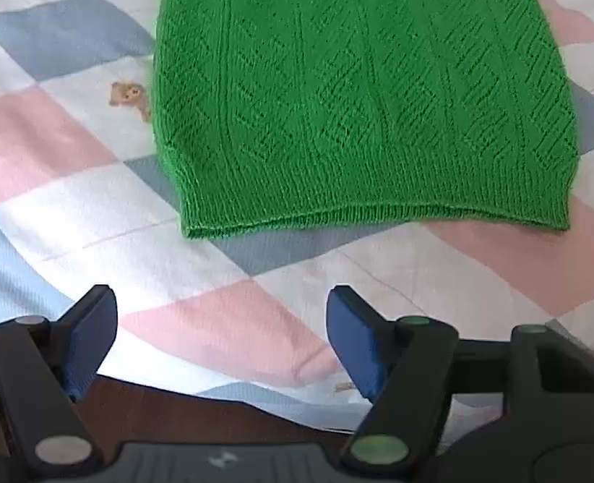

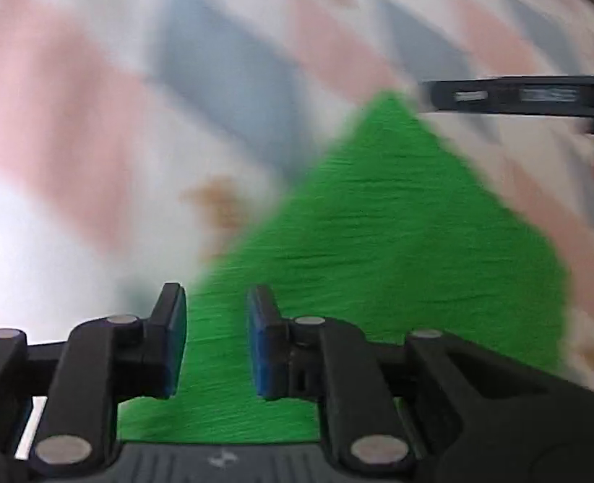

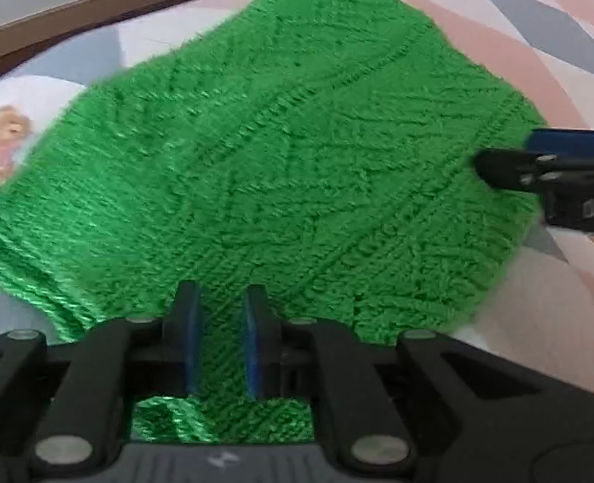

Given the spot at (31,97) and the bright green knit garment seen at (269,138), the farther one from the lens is the spot at (31,97).
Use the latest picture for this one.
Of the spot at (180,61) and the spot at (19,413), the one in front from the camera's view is the spot at (19,413).
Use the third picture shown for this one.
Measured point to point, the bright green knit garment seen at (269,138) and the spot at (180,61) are 60 millimetres apart.
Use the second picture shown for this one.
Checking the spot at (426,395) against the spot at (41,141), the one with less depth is the spot at (426,395).
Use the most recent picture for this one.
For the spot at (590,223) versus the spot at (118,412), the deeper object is the spot at (590,223).
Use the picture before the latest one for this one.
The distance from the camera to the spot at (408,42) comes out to 519 millimetres.
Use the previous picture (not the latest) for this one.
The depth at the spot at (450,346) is 95 millimetres.
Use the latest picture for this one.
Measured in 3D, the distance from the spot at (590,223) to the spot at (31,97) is 264 millimetres.
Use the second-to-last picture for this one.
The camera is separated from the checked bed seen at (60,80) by 271 millimetres.
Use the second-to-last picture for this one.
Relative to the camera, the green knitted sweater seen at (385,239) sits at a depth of 278 millimetres.
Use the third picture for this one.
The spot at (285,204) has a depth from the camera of 191 millimetres.
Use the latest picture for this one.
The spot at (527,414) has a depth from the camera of 70 millimetres.
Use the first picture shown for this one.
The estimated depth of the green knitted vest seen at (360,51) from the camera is 449 millimetres.
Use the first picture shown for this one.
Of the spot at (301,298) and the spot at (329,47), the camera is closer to the spot at (301,298).
